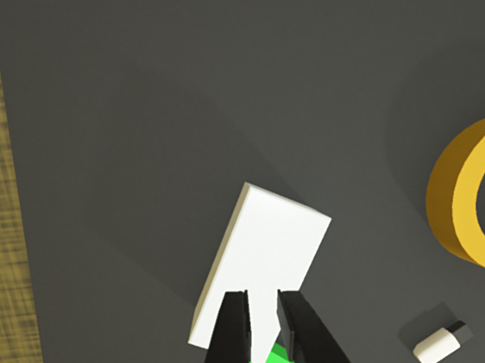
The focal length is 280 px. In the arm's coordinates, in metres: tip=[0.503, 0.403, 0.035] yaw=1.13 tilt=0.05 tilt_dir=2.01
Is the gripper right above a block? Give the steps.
Block: at (260, 263)
Spot straight below the gripper: (250, 256)
Offset right in the image ≈ 0.006 m
Offset up in the image ≈ -0.004 m
Image right, in the arm's axes = (cos(yaw), sin(yaw)) = (cos(1.13), sin(1.13)) = (0.427, 0.904)
Image up, in the arm's axes = (-sin(yaw), cos(yaw)) = (-0.904, 0.427)
Move = offset right × image right + offset up × image up = 0.006 × (0.427, 0.904) + (-0.004) × (-0.904, 0.427) = (0.006, 0.004) m
Target = tip + move = (0.503, 0.403) + (0.006, 0.004) = (0.509, 0.407) m
Distance to move = √(0.006² + 0.004²) = 0.007 m
Lined up (within 0.02 m)? 0.007 < 0.02, so yes
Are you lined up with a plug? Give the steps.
Plug: at (442, 343)
Spot straight below the gripper: (250, 256)
Offset right in the image ≈ 0.148 m
Offset up in the image ≈ -0.082 m
Image right, in the arm's axes = (cos(yaw), sin(yaw)) = (cos(1.13), sin(1.13)) = (0.427, 0.904)
Image up, in the arm's axes = (-sin(yaw), cos(yaw)) = (-0.904, 0.427)
Move = offset right × image right + offset up × image up = 0.148 × (0.427, 0.904) + (-0.082) × (-0.904, 0.427) = (0.137, 0.099) m
Target = tip + move = (0.503, 0.403) + (0.137, 0.099) = (0.640, 0.502) m
Distance to move = √(0.137² + 0.099²) = 0.169 m
Lined up (within 0.02 m)? 0.169 ≥ 0.02, so no
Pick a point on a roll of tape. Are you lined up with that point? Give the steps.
Roll of tape: at (462, 188)
Spot straight below the gripper: (250, 256)
Offset right in the image ≈ 0.132 m
Offset up in the image ≈ 0.036 m
Image right, in the arm's axes = (cos(yaw), sin(yaw)) = (cos(1.13), sin(1.13)) = (0.427, 0.904)
Image up, in the arm's axes = (-sin(yaw), cos(yaw)) = (-0.904, 0.427)
Move = offset right × image right + offset up × image up = 0.132 × (0.427, 0.904) + 0.036 × (-0.904, 0.427) = (0.024, 0.135) m
Target = tip + move = (0.503, 0.403) + (0.024, 0.135) = (0.527, 0.538) m
Distance to move = √(0.024² + 0.135²) = 0.137 m
Lined up (within 0.02 m)? 0.137 ≥ 0.02, so no
